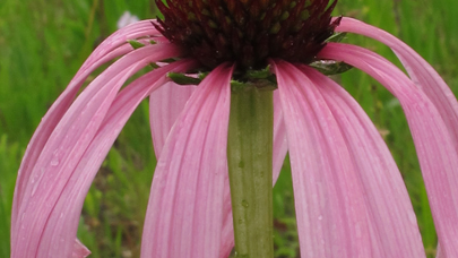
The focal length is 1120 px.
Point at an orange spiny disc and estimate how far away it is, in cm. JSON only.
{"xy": [247, 3], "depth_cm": 18.5}
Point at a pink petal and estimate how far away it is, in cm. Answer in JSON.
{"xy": [447, 221], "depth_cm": 15.6}
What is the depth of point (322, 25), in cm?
18.6
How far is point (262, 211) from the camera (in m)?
0.166
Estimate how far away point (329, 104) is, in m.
0.161
